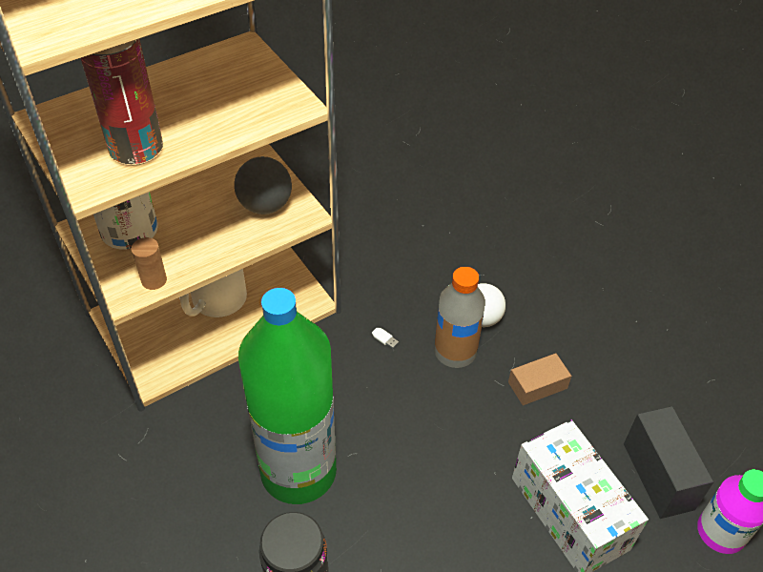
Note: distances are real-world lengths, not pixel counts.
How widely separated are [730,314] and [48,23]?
90.2 centimetres

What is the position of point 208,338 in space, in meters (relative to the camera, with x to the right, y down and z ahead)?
(-0.221, 0.068, 1.114)

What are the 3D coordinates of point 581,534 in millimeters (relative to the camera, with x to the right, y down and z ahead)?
(204, 253, 890)

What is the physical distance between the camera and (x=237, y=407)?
1.060 metres

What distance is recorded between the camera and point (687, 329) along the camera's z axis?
3.766ft

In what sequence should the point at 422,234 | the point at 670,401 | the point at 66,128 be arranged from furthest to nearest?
1. the point at 422,234
2. the point at 670,401
3. the point at 66,128

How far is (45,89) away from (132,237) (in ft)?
2.010

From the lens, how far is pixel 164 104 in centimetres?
90.4

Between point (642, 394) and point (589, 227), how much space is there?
0.285 m

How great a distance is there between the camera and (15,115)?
888 millimetres

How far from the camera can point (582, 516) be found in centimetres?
89.2

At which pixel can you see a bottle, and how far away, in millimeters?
(460,319), 1027 millimeters

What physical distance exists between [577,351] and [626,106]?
0.520 meters

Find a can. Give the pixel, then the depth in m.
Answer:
[124,103], 0.783 m

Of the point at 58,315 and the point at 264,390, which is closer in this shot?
the point at 264,390

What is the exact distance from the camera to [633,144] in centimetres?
138.1

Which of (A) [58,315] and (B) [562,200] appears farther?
(B) [562,200]

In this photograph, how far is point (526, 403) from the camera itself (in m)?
1.068

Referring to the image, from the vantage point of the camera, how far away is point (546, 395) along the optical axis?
42.24 inches
